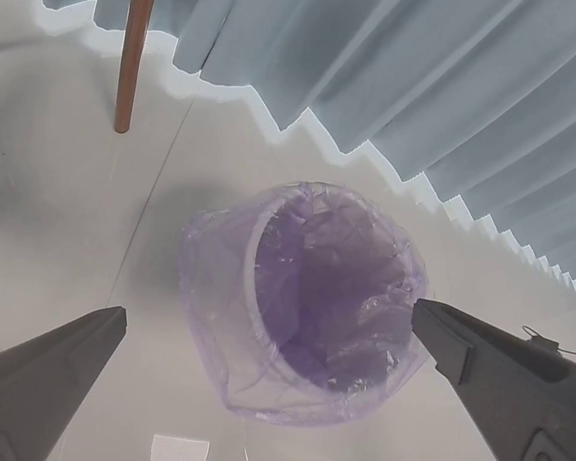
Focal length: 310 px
> Which is nearest the camera out of the spot at <118, 177> and the spot at <453, 405>?
the spot at <118, 177>
> Give me the range from the camera to the spot at <234, 176>.
58.9 centimeters
> Of the spot at <92, 338> and the spot at <247, 133>, which one is farther from the camera?
the spot at <247, 133>
